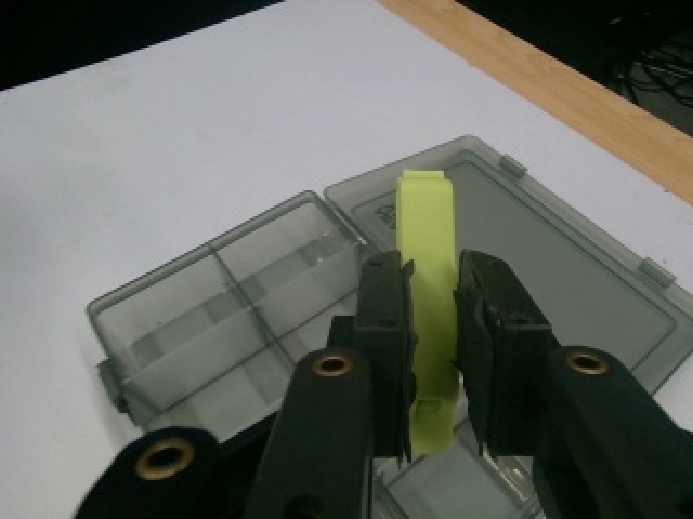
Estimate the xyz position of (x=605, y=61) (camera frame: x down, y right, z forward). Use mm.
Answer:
(-655, 854, 1474)

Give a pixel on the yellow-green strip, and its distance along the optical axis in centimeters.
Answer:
(427,269), 9.2 centimeters

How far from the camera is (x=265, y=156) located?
1.169ft

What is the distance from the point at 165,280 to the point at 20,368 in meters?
0.095

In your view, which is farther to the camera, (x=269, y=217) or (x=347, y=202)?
(x=347, y=202)

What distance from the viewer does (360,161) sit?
34.9 centimetres

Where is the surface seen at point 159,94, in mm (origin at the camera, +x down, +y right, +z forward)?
(-140, -156, 410)

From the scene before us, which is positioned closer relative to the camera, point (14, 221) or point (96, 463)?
point (96, 463)

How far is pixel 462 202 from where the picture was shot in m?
0.308

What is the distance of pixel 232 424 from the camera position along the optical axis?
0.783ft

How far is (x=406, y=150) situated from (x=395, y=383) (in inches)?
11.95

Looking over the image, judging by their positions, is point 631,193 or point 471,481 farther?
point 631,193

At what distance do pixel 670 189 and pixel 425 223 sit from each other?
33.9 cm

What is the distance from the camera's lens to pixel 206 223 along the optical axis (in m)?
0.319

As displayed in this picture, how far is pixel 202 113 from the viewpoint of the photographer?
1.284 ft

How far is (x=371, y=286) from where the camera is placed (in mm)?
83

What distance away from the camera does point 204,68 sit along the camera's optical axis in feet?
1.415

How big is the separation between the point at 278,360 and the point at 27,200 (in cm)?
22.3
